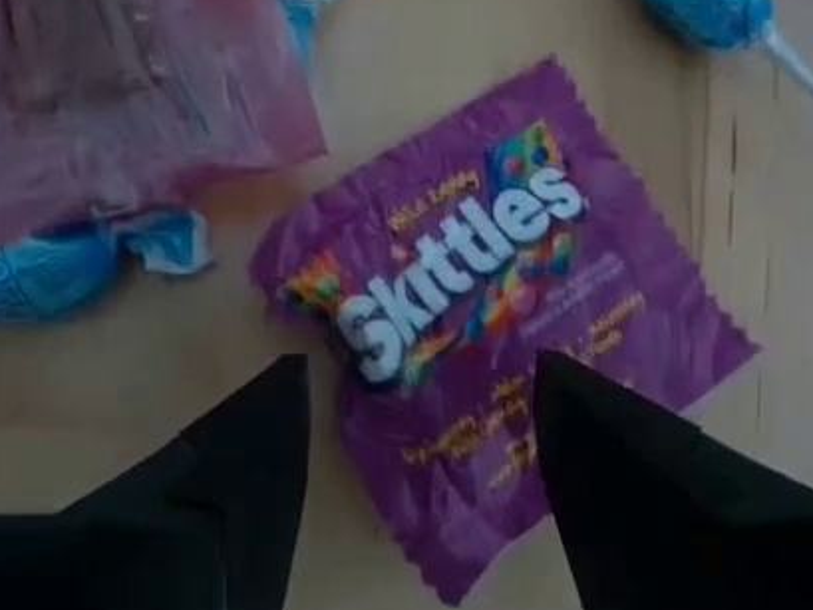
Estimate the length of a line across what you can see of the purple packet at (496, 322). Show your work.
True size ≈ 7.5 cm
Edge pixels: (342, 430), (655, 212)
Apparent size = √((655 − 342)² + (430 − 212)²) = 381 px
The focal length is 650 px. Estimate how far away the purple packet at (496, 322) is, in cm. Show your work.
Depth = focal length × true size / apparent size = 650 × 7.5 / 381 = 12.8 cm
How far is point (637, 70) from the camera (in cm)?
13.5
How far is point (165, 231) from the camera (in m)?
0.11
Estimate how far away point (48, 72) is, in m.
0.11
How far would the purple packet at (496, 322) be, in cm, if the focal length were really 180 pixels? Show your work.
Depth = focal length × true size / apparent size = 180 × 7.5 / 381 = 3.5 cm
